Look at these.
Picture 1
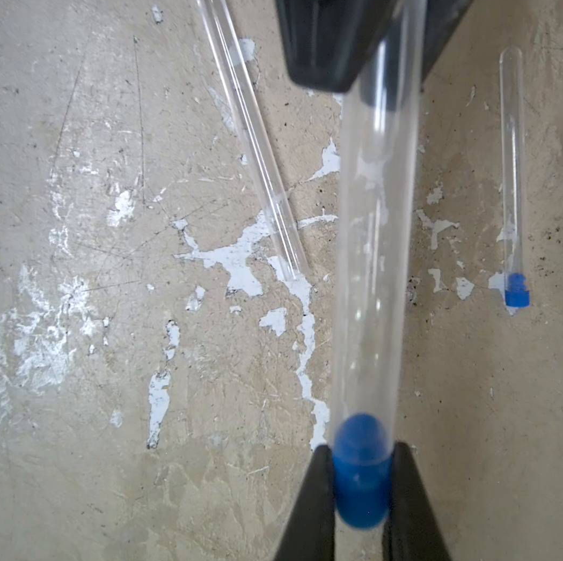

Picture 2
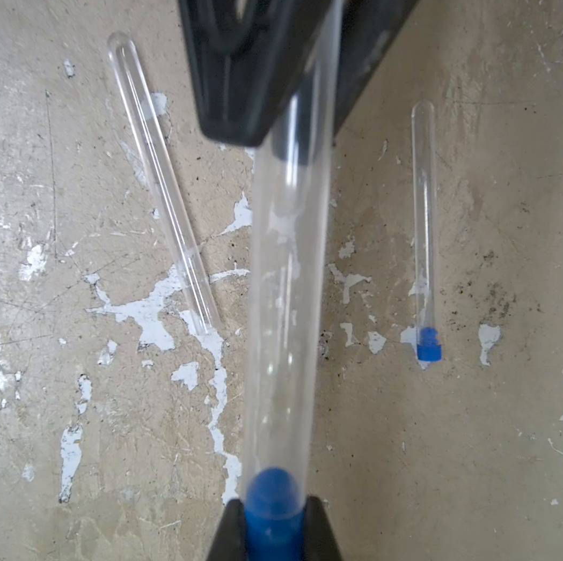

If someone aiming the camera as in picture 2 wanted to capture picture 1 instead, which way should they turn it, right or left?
Left
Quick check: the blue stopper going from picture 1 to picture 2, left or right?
Left
